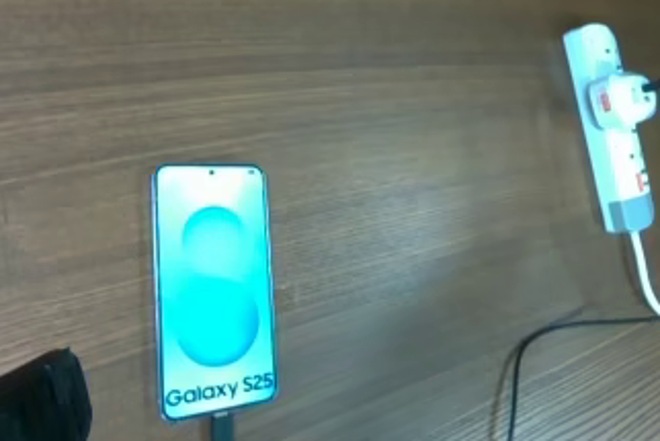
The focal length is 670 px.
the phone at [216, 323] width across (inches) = 3
